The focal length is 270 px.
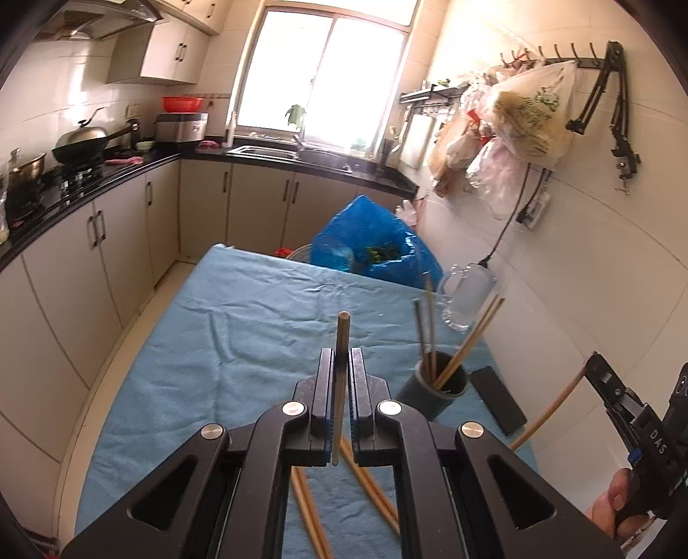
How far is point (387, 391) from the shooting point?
0.09 metres

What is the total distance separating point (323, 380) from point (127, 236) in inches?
52.08

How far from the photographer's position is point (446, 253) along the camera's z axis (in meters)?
1.06

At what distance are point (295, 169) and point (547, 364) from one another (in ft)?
4.69

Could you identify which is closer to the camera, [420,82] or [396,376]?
[396,376]

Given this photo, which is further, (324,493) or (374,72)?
(374,72)

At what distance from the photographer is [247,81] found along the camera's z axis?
1.49m

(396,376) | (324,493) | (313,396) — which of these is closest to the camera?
(313,396)

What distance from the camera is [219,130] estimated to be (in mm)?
1586

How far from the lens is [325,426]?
0.07 m

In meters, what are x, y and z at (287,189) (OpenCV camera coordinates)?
(-0.307, -0.558, 1.415)

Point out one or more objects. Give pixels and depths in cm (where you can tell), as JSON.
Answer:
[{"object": "clear glass mug", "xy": [471, 297]}, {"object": "blue cloth", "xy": [241, 344], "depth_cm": 40.1}, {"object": "flat black phone", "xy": [497, 398], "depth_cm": 42.9}, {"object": "blue plastic bag", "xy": [379, 250], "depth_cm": 95.6}, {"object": "dark round cup", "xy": [434, 394], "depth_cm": 30.8}, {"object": "cabinets", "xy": [108, 256]}]

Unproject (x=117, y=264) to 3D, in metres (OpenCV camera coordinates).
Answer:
(-1.023, -0.105, 0.881)

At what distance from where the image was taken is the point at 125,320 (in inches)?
40.11

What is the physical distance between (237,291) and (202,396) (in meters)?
0.24

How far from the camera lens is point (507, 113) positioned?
443 millimetres

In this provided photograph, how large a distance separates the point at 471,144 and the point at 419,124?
0.79 m

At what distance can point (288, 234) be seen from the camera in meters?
1.58
